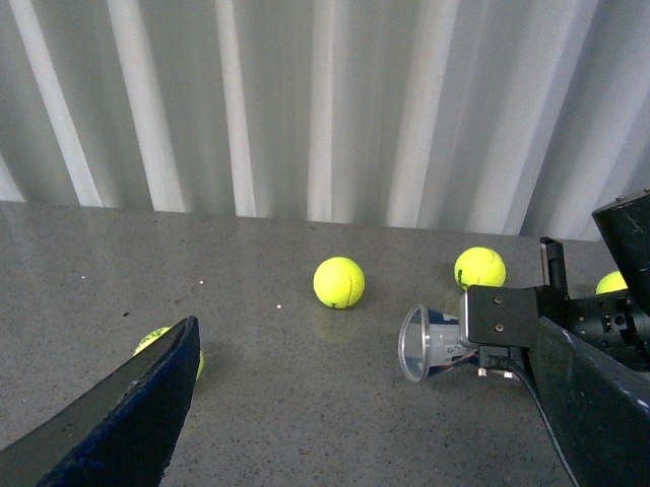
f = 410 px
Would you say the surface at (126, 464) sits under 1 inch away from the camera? no
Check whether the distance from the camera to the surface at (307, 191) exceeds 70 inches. no
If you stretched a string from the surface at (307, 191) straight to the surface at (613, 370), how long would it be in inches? 26.6 inches
